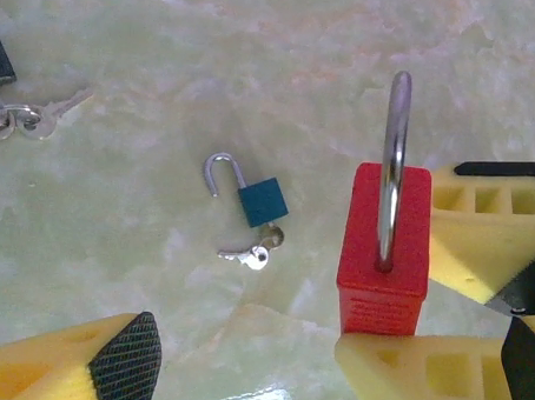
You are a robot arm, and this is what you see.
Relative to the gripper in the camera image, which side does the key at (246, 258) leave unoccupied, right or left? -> right
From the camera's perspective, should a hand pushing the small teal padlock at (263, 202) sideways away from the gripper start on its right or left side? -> right
